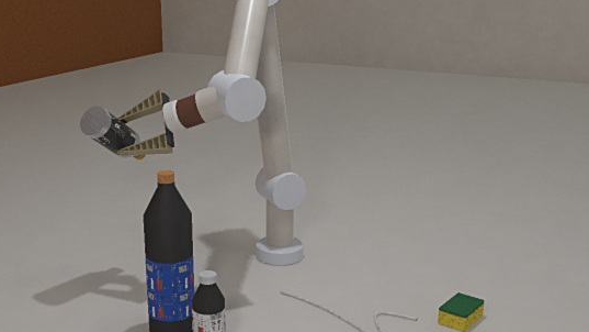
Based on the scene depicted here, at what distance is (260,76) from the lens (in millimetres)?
1595

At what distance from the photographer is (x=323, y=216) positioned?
203.2 cm

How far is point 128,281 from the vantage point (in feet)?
5.284

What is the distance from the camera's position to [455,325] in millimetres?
1436

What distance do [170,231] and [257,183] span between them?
1.430ft

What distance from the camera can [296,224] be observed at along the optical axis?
1.965 m

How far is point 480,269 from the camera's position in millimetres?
1710

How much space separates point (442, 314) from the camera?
144.8 centimetres

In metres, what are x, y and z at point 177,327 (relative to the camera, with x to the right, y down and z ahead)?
(-0.216, 0.296, 1.367)

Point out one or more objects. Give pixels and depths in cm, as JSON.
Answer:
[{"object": "sponge", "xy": [461, 311], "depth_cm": 143.5}]

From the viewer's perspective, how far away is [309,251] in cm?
179.6

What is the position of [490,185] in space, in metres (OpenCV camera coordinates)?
(0.591, 0.059, 2.316)
